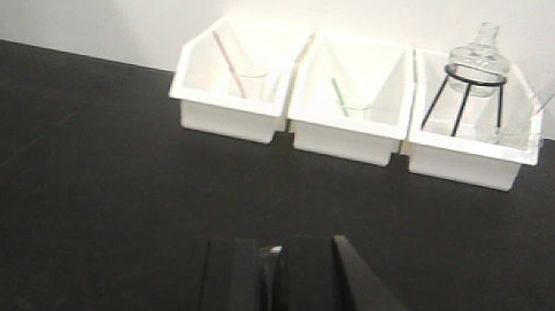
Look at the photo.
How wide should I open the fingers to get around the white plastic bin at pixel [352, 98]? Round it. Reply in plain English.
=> The real width of the white plastic bin at pixel [352, 98] is roughly 6 inches.
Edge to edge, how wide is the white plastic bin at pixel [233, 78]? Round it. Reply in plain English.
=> The real-world width of the white plastic bin at pixel [233, 78] is close to 6 inches.
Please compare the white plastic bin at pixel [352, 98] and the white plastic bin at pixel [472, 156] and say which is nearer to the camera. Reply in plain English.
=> Of the white plastic bin at pixel [352, 98] and the white plastic bin at pixel [472, 156], the lower depth value goes to the white plastic bin at pixel [472, 156].
